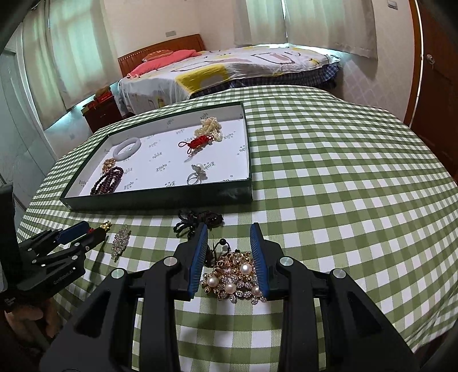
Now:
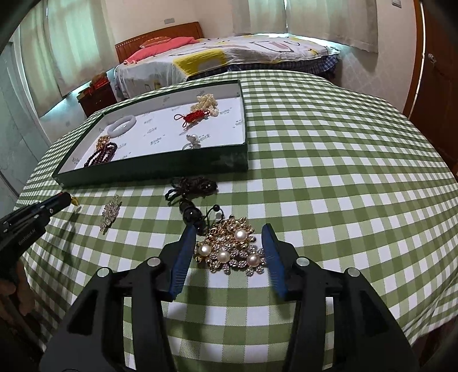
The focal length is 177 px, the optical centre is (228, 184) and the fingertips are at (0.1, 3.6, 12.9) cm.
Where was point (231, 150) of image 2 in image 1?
[236, 184]
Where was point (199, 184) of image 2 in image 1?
[205, 217]
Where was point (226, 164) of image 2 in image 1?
[231, 196]
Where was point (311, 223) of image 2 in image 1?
[312, 253]
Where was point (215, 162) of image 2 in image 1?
[221, 193]
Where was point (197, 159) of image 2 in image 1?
[204, 192]
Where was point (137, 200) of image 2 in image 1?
[146, 230]
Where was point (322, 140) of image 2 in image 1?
[325, 165]
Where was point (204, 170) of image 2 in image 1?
[210, 201]
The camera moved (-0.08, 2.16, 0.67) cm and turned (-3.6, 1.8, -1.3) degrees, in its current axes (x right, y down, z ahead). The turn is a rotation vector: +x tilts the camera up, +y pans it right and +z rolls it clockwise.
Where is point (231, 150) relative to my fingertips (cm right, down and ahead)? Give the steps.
In image 1: (236, 184)
Lens distortion: small
Without the rotation = (236, 184) rotated by (3.6, -1.8, 1.3) degrees = (231, 173)
Shift in y = 173 - 150 = 23 px
Pixels from centre = 173 - 184 = -11 px
Depth = (focal length · move down - pixels from centre · move ahead) / shift = (177 · 2.16 - (-11) · 0.67) / 23 = (382.32 - (-7.37)) / 23 = 389.69 / 23 = 16.9 cm
Right of the camera = (x - centre x) · depth / focal length = (231 - 228) · 16.9 / 177 = 0.3 cm
Down from the camera = (y - centre y) · depth / focal length = (150 - 184) · 16.9 / 177 = -3.2 cm
Offset = (right, down, depth) - fingertips = (0.3, -3.2, 16.9) - (0.1, 3.6, 12.9) = (0.2, -6.8, 4.0) cm
Is that point where the fingertips would close? no
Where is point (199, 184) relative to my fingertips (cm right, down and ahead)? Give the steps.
In image 1: (205, 217)
Lens distortion: small
Without the rotation = (205, 217) rotated by (3.6, -1.8, 1.3) degrees = (199, 205)
Shift in y = 205 - 184 = 21 px
Pixels from centre = 205 - 184 = 21 px
Depth = (focal length · move down - pixels from centre · move ahead) / shift = (177 · 2.16 - 21 · 0.67) / 21 = (382.32 - 14.07) / 21 = 368.25 / 21 = 17.5 cm
Right of the camera = (x - centre x) · depth / focal length = (199 - 228) · 17.5 / 177 = -2.9 cm
Down from the camera = (y - centre y) · depth / focal length = (184 - 184) · 17.5 / 177 = 0.0 cm
Offset = (right, down, depth) - fingertips = (-2.9, 0.0, 17.5) - (0.1, 3.6, 12.9) = (-3.0, -3.6, 4.6) cm
Is that point where the fingertips would close? no
